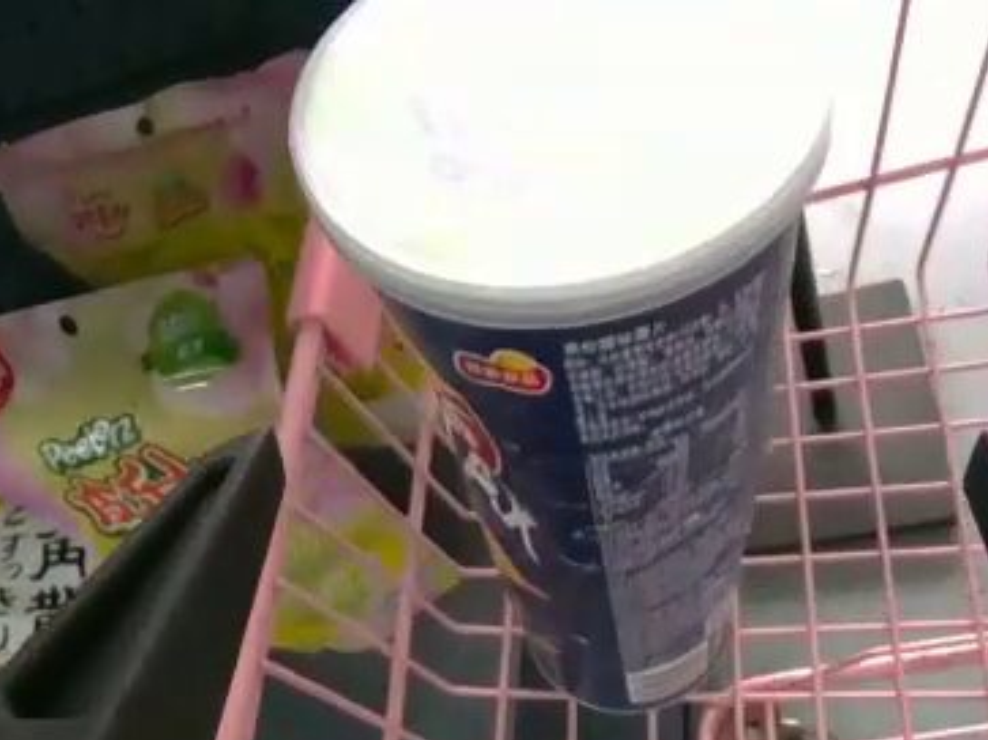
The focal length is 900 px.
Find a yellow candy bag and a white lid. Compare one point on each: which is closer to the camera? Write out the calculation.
Yellow candy bag: pixel (80, 393), depth ≈ 33.2 cm
White lid: pixel (559, 148), depth ≈ 10.6 cm
Comparison: 10.6 < 33.2
Closer to the camera: white lid
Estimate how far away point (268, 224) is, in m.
0.37
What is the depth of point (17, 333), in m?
0.33
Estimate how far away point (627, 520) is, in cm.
15.2
